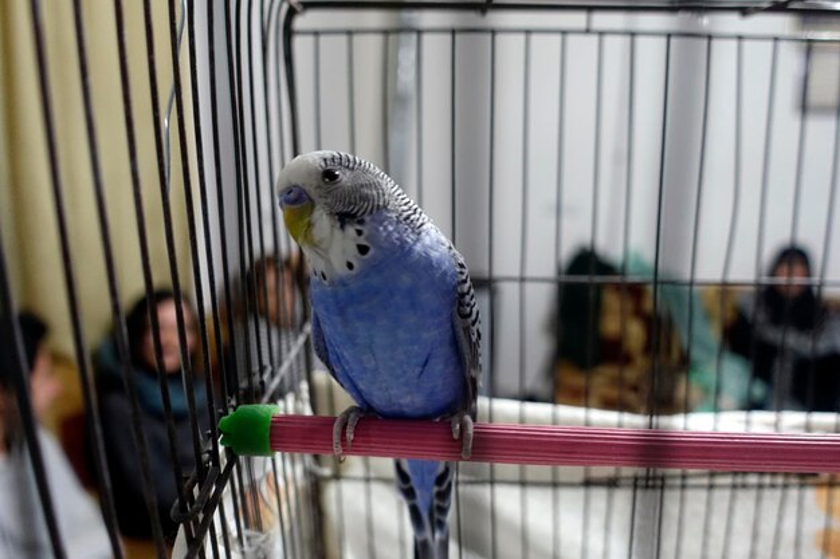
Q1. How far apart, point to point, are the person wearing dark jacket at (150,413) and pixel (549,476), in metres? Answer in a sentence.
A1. A straight line from the person wearing dark jacket at (150,413) to pixel (549,476) would be 1.35 meters long.

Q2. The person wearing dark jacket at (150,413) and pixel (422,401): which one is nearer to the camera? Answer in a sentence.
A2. Of the person wearing dark jacket at (150,413) and pixel (422,401), the lower depth value goes to pixel (422,401).

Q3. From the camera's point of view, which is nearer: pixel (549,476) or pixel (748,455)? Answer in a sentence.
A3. From the camera's viewpoint, the closer of pixel (549,476) and pixel (748,455) is pixel (748,455).

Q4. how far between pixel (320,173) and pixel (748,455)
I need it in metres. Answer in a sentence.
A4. Taking depth into account, pixel (320,173) and pixel (748,455) are 0.99 meters apart.

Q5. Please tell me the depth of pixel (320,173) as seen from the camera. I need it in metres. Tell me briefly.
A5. Looking through the camera, pixel (320,173) is about 1.97 meters away.

